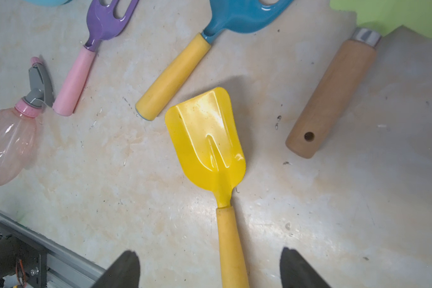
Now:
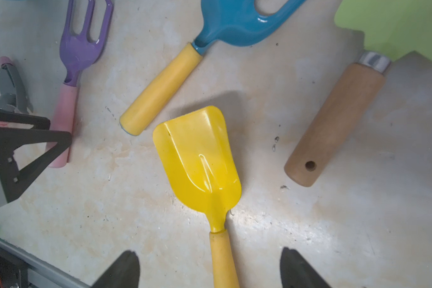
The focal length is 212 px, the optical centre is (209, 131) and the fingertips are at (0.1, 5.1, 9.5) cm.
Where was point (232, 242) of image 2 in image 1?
[238, 219]
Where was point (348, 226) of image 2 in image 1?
[348, 198]
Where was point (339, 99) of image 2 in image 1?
[334, 73]
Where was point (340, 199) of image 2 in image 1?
[340, 171]
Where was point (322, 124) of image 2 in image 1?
[319, 97]
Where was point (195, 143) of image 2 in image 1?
[204, 123]
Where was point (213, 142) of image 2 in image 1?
[220, 121]
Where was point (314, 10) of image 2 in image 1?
out of view
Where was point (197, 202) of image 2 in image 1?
[205, 181]
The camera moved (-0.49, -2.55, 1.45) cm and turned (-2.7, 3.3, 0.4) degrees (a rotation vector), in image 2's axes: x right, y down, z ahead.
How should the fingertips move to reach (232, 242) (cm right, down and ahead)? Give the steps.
In image 1: (238, 219)
Lens distortion: small
Without the rotation = (238, 219) rotated by (2.7, -3.3, -0.4) degrees = (226, 207)
Parallax in y = 207 - 242 = -35 px
Pixels from centre = 207 - 131 = 76 px
Depth = (focal length × move down - pixels from centre × move ahead) / parallax = (212 × (-2.55) - 76 × 1.45) / (-35) = (-540.6 - 110.2) / (-35) = -650.8 / (-35) = 18.6 cm
Right of the camera ≈ 2.0 cm
Down from the camera ≈ 9.1 cm
From the fingertips = (right, down, depth) - fingertips = (2.0, 9.1, 18.6) - (0.1, 5.1, 9.5) = (1.9, 4.0, 9.1) cm
Between the fingers? no
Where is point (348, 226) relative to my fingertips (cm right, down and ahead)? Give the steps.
In image 1: (348, 198)
Lens distortion: small
Without the rotation = (348, 198) rotated by (2.7, -3.3, -0.4) degrees = (330, 184)
Parallax in y = 184 - 226 = -42 px
Pixels from centre = 184 - 131 = 53 px
Depth = (focal length × move down - pixels from centre × move ahead) / parallax = (212 × (-2.55) - 53 × 1.45) / (-42) = (-540.6 - 76.85) / (-42) = -617.45 / (-42) = 14.7 cm
Right of the camera ≈ 9.6 cm
Down from the camera ≈ 6.1 cm
From the fingertips = (right, down, depth) - fingertips = (9.6, 6.1, 14.7) - (0.1, 5.1, 9.5) = (9.5, 1.0, 5.2) cm
Between the fingers? no
